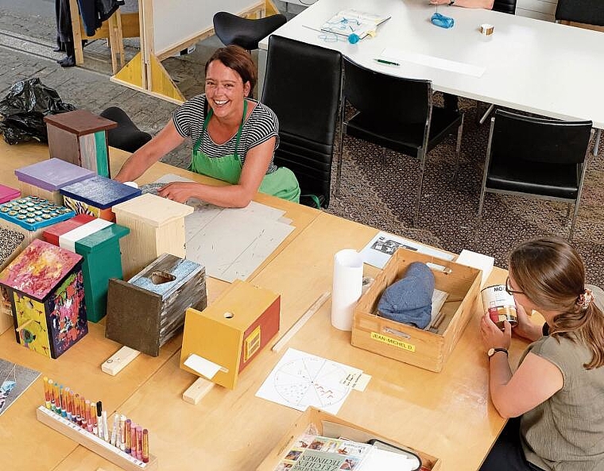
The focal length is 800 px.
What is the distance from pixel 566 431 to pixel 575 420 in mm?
43

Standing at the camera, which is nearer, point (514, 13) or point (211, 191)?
point (211, 191)

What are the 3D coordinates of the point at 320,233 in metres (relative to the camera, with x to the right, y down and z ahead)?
(0.06, -0.01, 2.69)

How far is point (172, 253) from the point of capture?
89.4 inches

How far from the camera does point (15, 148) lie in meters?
3.11

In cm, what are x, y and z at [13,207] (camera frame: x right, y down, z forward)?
(-81, -8, 225)

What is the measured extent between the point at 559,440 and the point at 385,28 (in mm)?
2905

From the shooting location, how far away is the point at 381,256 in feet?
8.44

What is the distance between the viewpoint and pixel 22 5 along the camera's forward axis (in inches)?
254

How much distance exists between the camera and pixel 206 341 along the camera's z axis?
6.72 ft

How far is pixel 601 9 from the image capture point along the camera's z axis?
499 centimetres

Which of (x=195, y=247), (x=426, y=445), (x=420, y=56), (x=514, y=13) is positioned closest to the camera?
(x=426, y=445)

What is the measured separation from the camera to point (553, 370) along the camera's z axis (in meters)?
1.94

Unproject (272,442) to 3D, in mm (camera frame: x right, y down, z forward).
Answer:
(-71, 497, 1922)

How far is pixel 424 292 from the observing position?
7.36 feet

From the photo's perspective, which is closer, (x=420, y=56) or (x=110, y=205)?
(x=110, y=205)

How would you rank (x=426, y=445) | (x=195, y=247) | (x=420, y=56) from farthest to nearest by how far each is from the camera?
(x=420, y=56)
(x=195, y=247)
(x=426, y=445)

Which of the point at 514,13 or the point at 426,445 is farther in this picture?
the point at 514,13

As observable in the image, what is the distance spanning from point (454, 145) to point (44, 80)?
277 cm

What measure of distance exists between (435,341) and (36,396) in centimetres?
103

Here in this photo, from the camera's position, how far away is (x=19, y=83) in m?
3.21

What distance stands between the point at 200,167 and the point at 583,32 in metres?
2.57

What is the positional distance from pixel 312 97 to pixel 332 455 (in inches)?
71.3
